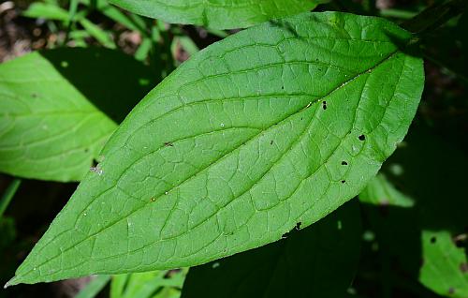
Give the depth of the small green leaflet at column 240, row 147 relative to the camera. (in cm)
18.5
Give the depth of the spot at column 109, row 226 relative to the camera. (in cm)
17.7
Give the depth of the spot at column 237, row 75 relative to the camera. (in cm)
18.9
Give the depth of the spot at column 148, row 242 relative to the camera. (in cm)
17.7
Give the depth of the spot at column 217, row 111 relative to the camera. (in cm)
18.6
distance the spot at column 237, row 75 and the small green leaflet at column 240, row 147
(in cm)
1.7
